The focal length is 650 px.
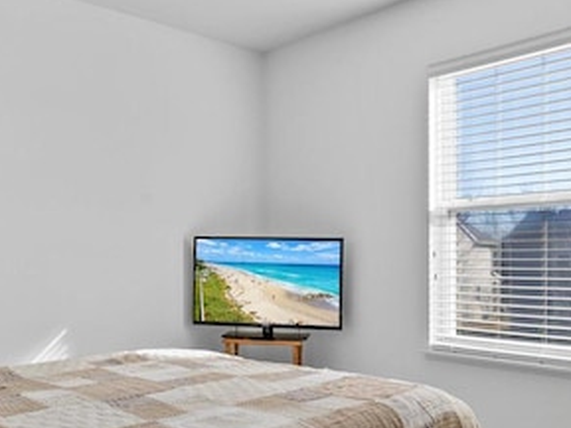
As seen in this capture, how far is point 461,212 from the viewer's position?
3.55 m

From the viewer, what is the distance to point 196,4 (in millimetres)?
3786

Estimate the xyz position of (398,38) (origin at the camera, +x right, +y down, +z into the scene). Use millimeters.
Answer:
(617, -966, 3833)

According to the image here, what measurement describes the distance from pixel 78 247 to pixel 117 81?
0.99 metres

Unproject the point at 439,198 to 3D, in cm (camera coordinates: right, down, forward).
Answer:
(82, -7, 363)

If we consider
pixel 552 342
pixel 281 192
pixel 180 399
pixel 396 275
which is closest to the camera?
pixel 180 399

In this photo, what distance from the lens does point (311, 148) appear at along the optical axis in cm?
426

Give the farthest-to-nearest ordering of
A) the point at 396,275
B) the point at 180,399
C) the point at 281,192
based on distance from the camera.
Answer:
the point at 281,192 > the point at 396,275 > the point at 180,399

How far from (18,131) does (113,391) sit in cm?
186

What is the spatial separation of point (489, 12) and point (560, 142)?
0.76m

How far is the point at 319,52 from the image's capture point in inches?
168

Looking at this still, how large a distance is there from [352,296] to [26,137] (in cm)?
206

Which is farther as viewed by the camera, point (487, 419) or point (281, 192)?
point (281, 192)

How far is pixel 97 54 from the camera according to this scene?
3.71 metres

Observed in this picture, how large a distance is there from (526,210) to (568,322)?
58 cm

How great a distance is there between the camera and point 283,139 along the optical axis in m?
4.45

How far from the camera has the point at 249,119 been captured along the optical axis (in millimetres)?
4537

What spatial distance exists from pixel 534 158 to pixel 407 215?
72cm

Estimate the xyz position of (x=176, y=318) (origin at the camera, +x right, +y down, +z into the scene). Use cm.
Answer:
(-68, 66, 397)

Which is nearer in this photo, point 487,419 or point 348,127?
point 487,419

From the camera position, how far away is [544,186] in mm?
3242

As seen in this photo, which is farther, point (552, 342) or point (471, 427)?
point (552, 342)

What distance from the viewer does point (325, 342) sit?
13.3 feet
